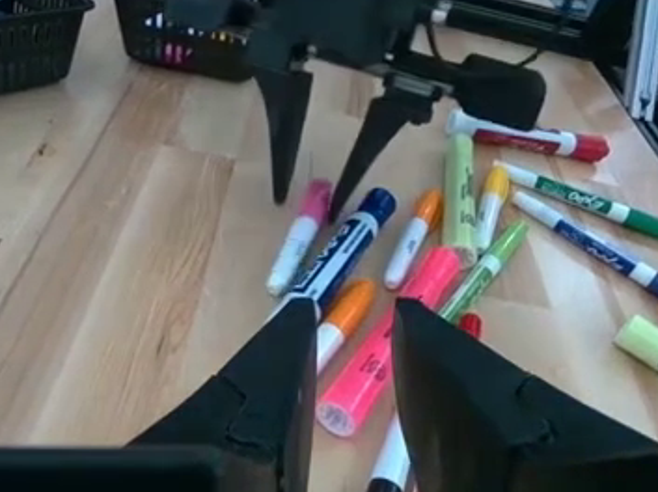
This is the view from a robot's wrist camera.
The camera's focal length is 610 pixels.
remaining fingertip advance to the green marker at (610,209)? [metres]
0.265 m
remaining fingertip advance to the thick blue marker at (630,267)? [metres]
0.214 m
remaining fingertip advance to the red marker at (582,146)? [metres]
0.326 m
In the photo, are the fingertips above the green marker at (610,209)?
No
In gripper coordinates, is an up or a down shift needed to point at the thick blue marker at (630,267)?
Down
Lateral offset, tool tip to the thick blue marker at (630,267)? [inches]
Right 6.9 in
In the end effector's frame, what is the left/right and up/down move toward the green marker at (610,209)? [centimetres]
Right 18.4 cm, down 6.6 cm
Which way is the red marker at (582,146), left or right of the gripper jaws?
Right
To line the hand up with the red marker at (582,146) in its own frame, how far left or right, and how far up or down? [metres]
Right 0.188 m, down 0.039 m
